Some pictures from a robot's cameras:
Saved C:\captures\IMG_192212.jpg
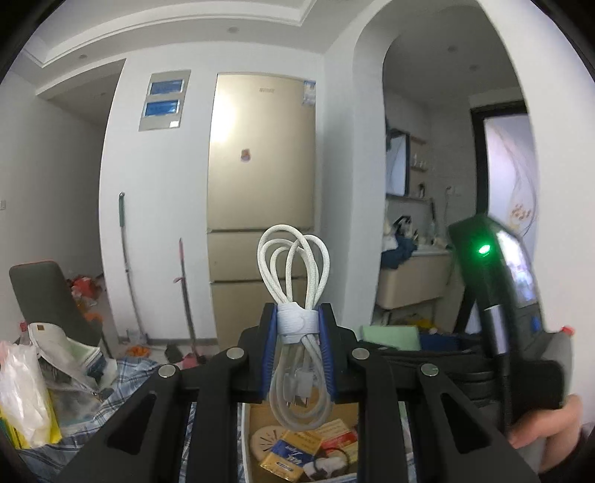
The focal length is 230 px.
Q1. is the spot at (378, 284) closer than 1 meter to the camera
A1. no

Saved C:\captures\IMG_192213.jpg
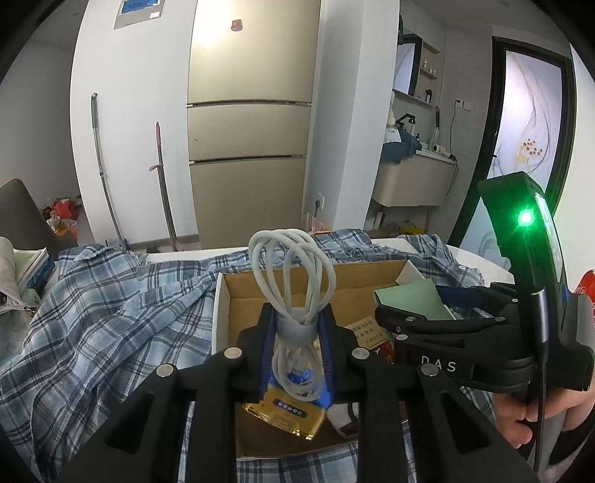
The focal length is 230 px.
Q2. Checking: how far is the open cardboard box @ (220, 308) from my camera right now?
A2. about 0.20 meters

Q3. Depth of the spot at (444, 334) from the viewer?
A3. about 0.10 meters

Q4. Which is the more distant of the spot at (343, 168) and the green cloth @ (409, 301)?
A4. the spot at (343, 168)

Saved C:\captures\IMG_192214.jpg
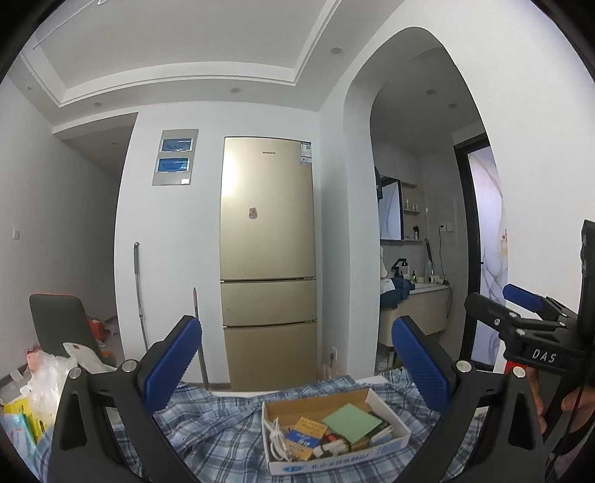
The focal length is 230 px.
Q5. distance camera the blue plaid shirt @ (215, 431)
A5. about 0.31 meters

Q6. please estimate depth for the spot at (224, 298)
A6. about 1.13 meters

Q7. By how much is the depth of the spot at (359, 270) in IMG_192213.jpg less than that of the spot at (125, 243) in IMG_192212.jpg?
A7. 1.02 meters

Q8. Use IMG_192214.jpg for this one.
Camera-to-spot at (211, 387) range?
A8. about 1.49 meters

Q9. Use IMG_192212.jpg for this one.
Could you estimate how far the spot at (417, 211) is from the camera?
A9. about 1.93 meters

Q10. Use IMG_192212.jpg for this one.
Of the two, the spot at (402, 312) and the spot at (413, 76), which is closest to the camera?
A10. the spot at (413, 76)

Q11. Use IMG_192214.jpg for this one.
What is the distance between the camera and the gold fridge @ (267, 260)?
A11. about 1.20 meters

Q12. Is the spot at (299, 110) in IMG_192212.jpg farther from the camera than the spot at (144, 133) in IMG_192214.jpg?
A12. no

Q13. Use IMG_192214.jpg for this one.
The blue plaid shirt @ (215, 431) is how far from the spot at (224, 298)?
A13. about 0.86 meters

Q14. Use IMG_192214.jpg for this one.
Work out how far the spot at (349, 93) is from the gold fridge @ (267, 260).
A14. about 1.31 meters

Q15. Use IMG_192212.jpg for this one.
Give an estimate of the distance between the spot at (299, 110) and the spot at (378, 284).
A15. about 1.21 meters

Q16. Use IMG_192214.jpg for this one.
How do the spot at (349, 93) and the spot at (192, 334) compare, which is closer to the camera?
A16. the spot at (192, 334)

